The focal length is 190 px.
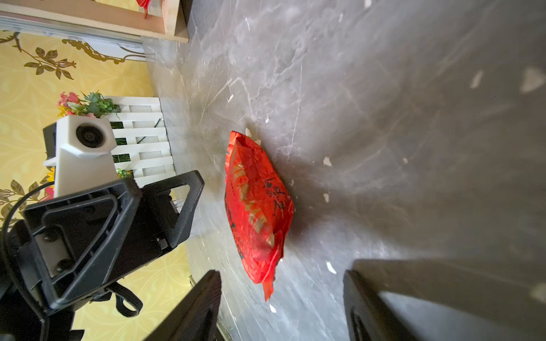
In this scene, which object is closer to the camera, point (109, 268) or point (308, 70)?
point (308, 70)

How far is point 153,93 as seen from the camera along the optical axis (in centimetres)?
54.7

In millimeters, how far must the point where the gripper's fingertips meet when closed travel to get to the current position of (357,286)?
36

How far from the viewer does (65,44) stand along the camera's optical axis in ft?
1.693

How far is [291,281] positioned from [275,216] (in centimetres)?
6.6

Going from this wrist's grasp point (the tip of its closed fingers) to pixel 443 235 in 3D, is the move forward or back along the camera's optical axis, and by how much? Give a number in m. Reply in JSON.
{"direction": "back", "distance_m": 0.030}

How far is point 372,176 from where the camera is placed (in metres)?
0.082

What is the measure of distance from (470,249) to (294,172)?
0.082 m

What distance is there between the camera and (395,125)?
2.84 inches

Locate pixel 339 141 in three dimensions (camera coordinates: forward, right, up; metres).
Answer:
(0.092, 0.029, 0.013)

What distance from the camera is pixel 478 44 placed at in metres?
0.053

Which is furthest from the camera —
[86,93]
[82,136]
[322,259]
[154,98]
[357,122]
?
[86,93]

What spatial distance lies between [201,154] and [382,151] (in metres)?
0.247

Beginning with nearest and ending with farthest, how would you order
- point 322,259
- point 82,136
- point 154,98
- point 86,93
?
point 322,259 → point 82,136 → point 154,98 → point 86,93

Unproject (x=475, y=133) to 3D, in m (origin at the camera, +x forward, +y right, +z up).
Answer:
(0.056, 0.057, 0.010)

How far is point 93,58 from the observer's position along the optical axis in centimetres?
54.6

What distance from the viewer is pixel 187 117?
0.299 meters

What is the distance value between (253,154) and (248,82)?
0.177 feet

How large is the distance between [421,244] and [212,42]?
0.218m

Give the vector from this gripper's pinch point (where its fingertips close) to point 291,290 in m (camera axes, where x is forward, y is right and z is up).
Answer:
(0.050, 0.009, -0.034)

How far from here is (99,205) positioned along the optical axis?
15.5 cm

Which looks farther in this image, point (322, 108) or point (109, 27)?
point (109, 27)

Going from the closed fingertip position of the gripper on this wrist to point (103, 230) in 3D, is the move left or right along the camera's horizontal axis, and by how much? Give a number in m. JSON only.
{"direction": "left", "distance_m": 0.114}

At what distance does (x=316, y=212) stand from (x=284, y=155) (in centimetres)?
4.0

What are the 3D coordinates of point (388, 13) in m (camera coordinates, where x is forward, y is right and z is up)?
(0.068, 0.039, 0.053)

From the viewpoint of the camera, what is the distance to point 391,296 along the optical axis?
0.274ft
